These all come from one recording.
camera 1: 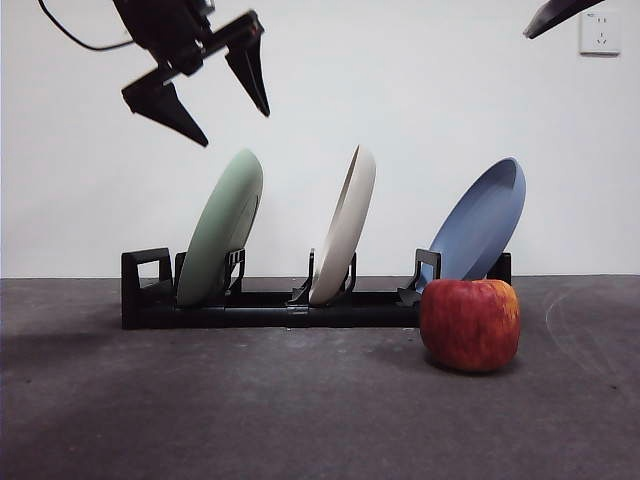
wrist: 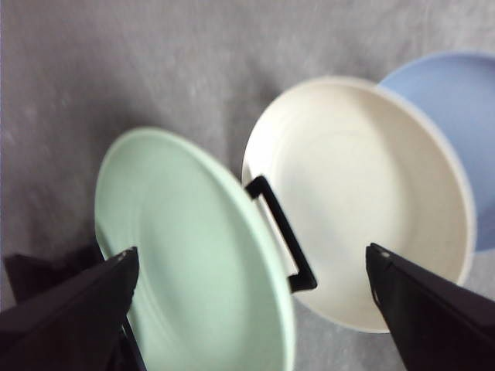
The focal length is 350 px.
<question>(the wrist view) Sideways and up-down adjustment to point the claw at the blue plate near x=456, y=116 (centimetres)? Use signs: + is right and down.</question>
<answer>19.8, -1.5</answer>
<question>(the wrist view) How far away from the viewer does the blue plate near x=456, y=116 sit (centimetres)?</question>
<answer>34.3</answer>
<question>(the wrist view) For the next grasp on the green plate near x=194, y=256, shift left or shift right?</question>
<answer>left</answer>
